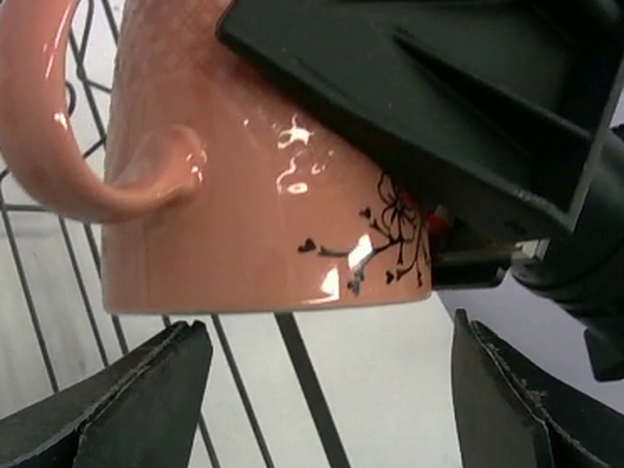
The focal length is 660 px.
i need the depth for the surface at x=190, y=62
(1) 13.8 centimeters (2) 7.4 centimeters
1

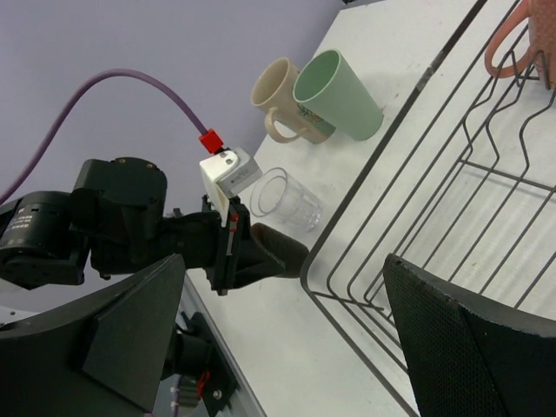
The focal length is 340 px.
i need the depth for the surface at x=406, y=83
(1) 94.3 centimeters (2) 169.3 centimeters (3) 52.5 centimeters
3

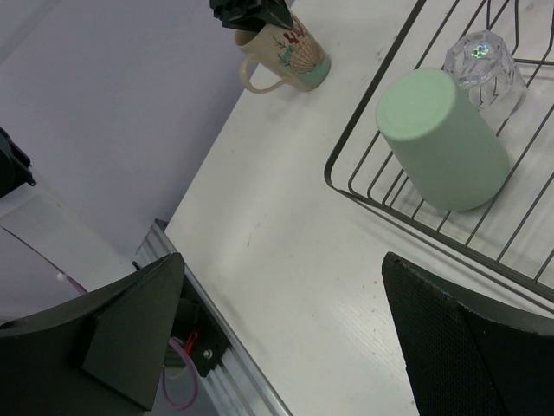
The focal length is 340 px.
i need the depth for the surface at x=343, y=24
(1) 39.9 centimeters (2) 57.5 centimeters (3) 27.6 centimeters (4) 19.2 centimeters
2

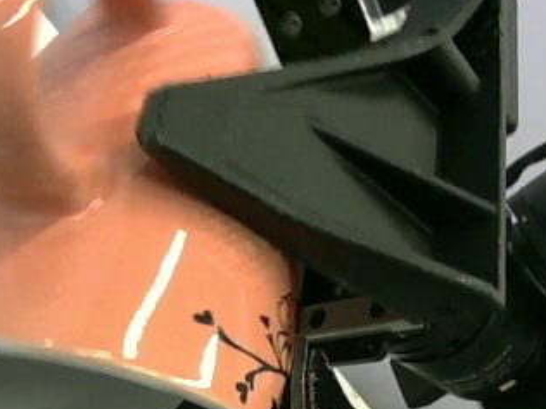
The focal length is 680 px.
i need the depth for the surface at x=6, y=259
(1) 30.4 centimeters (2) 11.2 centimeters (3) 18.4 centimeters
2

